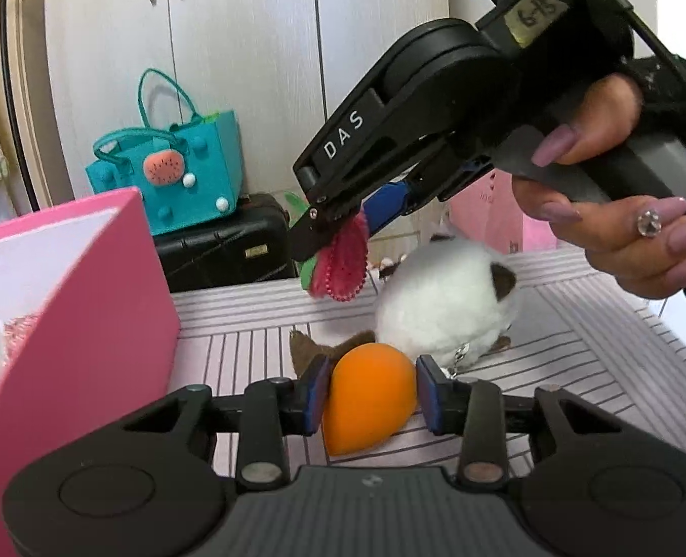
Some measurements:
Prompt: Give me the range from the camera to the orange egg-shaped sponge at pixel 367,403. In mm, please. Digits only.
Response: 147

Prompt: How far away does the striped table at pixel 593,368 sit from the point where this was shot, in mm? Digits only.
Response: 200

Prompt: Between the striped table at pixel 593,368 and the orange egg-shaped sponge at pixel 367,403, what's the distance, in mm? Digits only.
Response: 160

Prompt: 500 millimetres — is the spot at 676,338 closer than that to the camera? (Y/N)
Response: Y.

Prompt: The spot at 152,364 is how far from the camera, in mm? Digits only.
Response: 201

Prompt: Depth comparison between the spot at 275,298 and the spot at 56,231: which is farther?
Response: spot at 275,298

